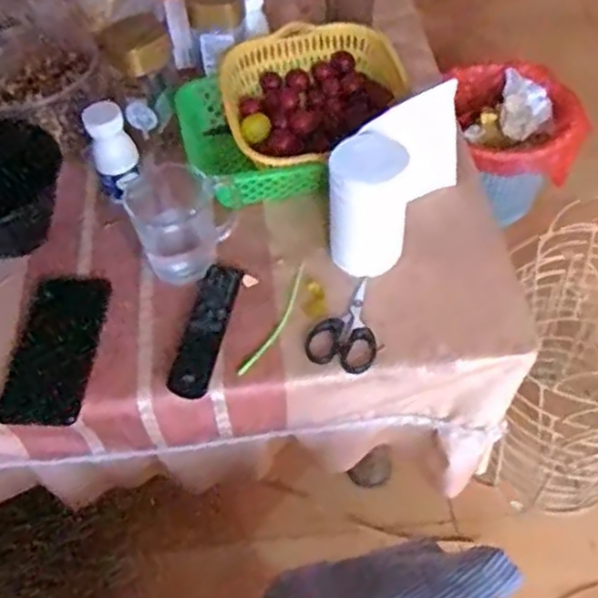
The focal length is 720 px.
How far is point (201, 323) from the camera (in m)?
0.684
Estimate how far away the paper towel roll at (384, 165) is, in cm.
73.0
